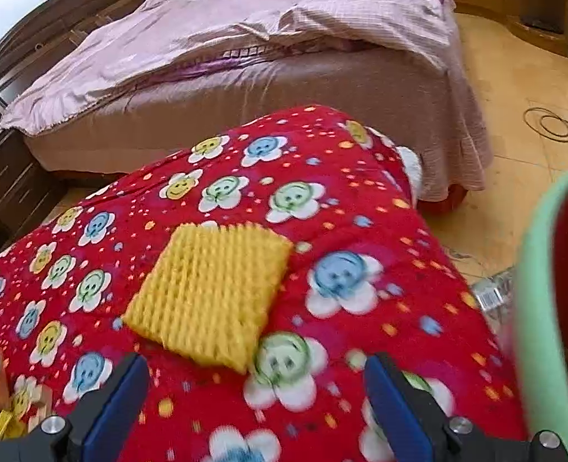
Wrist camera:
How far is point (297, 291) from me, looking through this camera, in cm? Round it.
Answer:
17 centimeters
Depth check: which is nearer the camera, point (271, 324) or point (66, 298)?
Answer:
Point (271, 324)
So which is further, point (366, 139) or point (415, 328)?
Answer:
Point (366, 139)
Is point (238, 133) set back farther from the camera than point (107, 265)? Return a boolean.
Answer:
True
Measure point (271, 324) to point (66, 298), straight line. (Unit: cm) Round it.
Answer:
17 centimeters
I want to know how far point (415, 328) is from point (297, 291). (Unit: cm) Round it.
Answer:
6 centimeters
